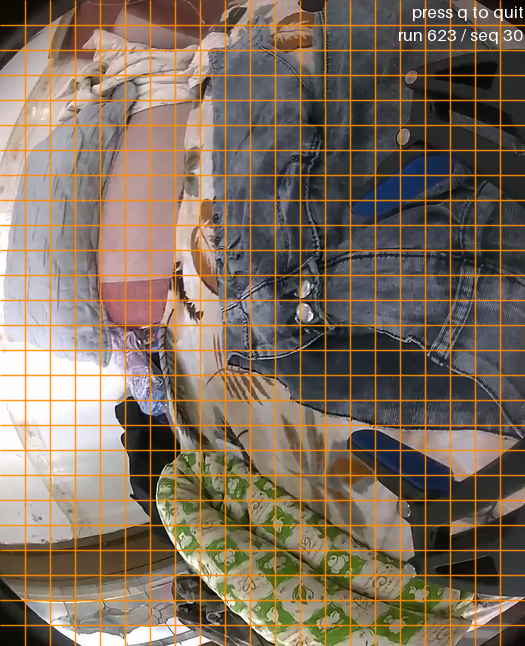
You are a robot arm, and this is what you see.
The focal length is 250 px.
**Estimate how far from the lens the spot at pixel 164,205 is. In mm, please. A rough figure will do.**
I'd estimate 451 millimetres.

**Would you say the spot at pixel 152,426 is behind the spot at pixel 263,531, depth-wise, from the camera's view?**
Yes

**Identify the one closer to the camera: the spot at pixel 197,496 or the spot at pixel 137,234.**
The spot at pixel 197,496, I think.

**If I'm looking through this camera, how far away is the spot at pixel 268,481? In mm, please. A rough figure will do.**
The spot at pixel 268,481 sits about 296 millimetres away.

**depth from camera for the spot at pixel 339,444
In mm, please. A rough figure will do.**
It's 208 millimetres away.

